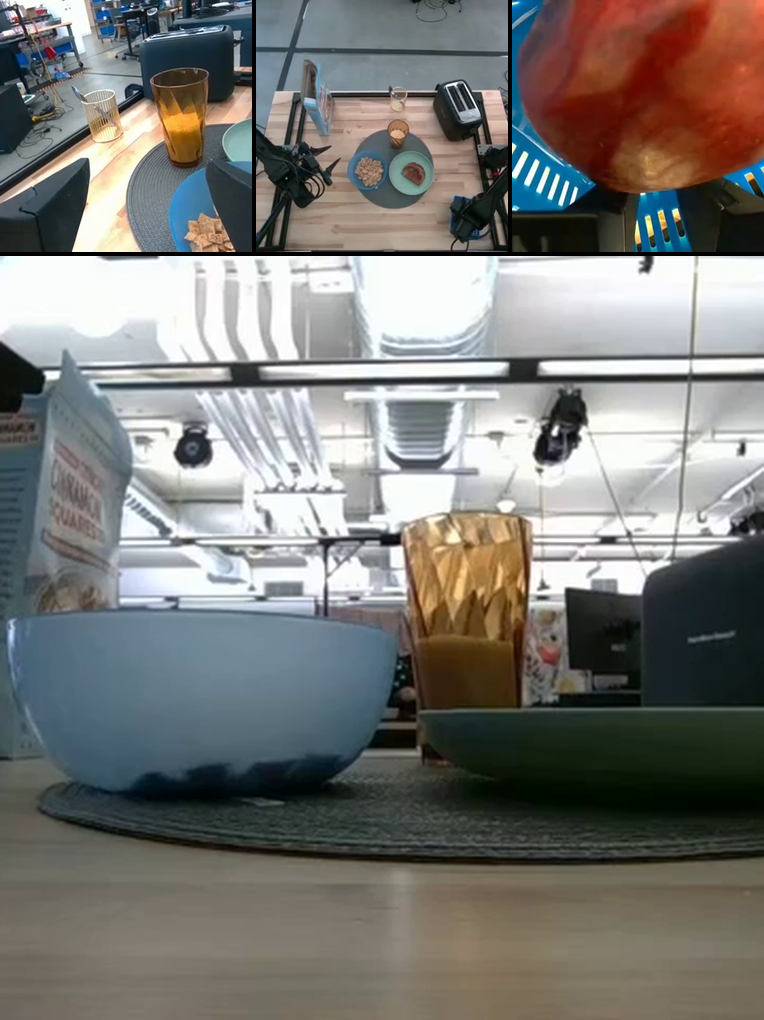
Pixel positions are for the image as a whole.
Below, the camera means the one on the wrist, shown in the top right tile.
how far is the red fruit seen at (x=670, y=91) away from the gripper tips Around 64 millimeters, I'd say.
